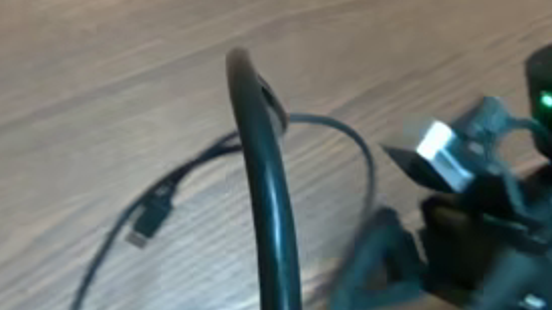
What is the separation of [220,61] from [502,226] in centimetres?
30.8

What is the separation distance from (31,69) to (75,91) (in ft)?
0.14

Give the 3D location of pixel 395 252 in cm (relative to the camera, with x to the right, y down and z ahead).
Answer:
(7.9, 6.4, 43.2)

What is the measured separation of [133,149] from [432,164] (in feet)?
0.88

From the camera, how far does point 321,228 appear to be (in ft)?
1.73

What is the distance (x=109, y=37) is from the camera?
1.899ft

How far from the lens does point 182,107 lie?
21.99 inches

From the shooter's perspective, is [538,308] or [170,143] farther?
[170,143]

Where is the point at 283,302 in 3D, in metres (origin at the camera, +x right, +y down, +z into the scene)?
(0.001, 0.021, 0.092)

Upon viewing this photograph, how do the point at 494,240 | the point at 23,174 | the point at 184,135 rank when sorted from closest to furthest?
the point at 494,240 < the point at 23,174 < the point at 184,135

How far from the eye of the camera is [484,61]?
2.079 ft

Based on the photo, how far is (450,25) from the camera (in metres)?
0.65

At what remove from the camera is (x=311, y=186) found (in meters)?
0.54

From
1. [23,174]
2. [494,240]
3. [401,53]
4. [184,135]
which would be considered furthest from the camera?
[401,53]

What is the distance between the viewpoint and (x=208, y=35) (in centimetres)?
59.7

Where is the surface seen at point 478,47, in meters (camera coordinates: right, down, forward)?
(0.201, -0.107, 0.641)

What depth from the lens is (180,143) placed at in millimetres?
542

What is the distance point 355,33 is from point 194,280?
0.931 feet

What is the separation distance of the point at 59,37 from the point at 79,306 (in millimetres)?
237

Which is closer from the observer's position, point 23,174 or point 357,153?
point 23,174

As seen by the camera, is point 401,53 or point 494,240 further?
point 401,53

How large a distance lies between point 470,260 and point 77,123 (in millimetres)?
326

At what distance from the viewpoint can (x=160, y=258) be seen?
1.632ft
